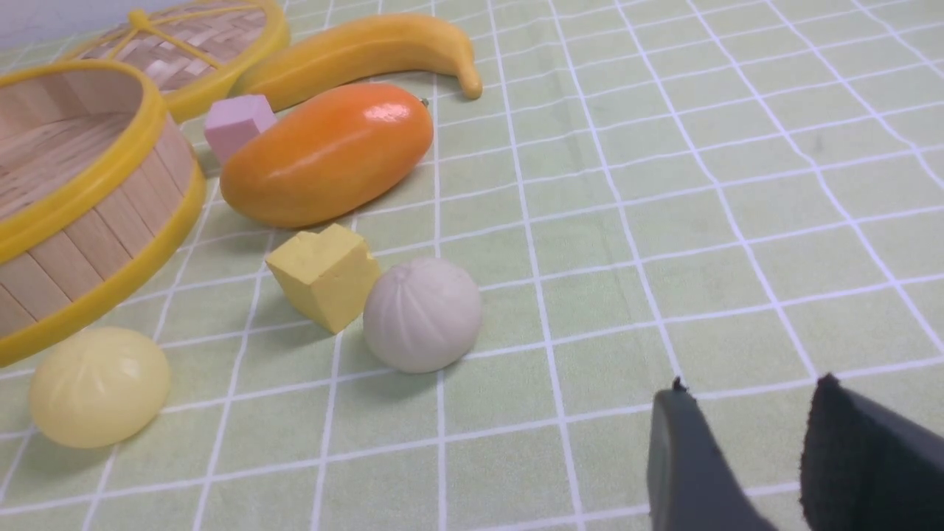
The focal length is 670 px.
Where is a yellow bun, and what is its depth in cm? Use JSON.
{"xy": [99, 386], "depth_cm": 27.6}
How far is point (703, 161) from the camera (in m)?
0.36
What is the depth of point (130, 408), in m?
0.28
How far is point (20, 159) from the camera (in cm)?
43.7
